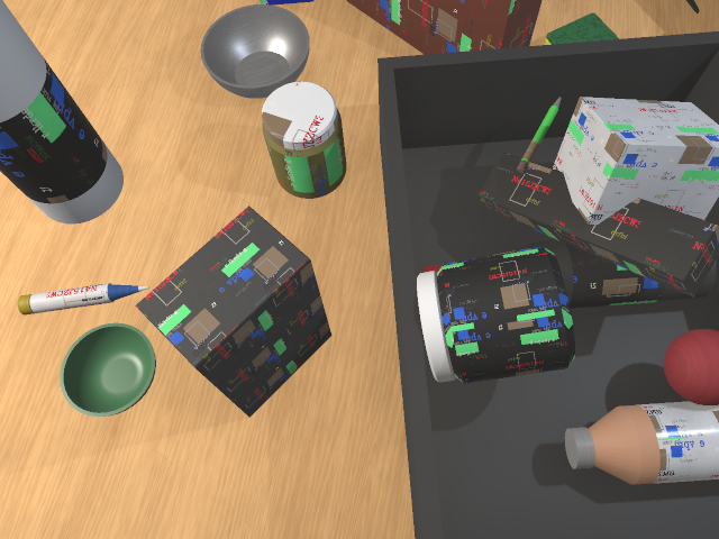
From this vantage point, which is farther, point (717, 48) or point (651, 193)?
point (717, 48)

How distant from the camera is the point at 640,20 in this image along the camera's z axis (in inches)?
26.93

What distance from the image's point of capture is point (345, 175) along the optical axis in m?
0.619

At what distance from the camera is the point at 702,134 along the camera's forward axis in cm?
44.7

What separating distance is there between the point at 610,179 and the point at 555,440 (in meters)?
0.215

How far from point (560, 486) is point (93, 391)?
39.7 cm

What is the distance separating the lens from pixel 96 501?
50.3 cm

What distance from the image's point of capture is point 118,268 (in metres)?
0.589

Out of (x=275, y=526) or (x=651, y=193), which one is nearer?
(x=651, y=193)

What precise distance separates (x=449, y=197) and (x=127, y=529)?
1.326 ft

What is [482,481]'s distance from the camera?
19.42 inches

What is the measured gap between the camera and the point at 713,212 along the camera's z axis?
0.547m

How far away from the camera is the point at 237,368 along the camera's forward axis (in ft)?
1.415

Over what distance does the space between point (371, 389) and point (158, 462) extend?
0.187 metres

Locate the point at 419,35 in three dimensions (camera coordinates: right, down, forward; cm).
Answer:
(6.4, -25.0, 66.0)

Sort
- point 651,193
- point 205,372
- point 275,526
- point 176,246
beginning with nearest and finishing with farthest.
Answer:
point 205,372 → point 651,193 → point 275,526 → point 176,246

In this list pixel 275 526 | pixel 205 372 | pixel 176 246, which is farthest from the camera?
pixel 176 246

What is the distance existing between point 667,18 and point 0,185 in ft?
2.416

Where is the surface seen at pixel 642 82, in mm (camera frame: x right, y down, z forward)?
(253, -168, 554)

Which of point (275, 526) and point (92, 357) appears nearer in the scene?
point (275, 526)

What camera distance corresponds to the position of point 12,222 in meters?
0.615

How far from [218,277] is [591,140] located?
0.286 m

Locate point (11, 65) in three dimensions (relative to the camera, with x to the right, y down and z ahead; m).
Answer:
(-0.252, -0.148, 0.448)
